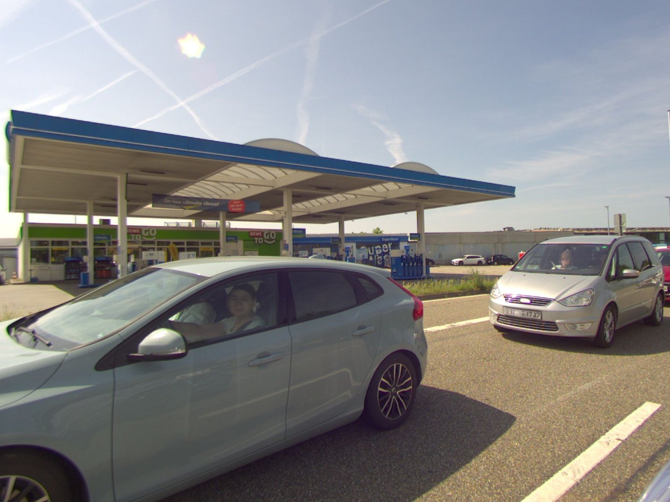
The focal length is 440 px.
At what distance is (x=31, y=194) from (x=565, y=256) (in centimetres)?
2508

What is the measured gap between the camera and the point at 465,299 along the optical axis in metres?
12.3

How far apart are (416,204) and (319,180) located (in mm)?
12137

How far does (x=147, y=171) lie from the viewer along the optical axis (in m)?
17.5

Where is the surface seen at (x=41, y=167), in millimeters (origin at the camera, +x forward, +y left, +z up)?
(16499, 11104, 3043)

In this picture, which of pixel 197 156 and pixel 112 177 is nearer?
pixel 197 156

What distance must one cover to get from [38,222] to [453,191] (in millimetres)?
27376

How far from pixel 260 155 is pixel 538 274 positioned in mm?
12261

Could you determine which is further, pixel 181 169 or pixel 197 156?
pixel 181 169

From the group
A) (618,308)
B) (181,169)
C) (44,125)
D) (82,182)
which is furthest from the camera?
(82,182)

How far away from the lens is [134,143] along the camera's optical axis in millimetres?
14188

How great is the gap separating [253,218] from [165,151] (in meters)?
23.4

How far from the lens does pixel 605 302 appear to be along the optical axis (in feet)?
20.8

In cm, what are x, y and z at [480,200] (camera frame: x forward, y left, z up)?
(2993, -1005, 334)

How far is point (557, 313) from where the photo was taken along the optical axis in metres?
6.38

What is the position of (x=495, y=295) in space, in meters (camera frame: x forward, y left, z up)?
(7.44, -2.75, -0.72)

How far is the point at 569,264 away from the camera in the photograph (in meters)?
9.03

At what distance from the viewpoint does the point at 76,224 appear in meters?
30.7

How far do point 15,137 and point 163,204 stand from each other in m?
7.42

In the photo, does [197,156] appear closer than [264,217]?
Yes

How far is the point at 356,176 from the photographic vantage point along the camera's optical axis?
19.9 m

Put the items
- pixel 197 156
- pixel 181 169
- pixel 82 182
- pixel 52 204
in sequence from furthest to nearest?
pixel 52 204 > pixel 82 182 > pixel 181 169 > pixel 197 156

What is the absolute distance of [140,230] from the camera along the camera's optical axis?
109ft
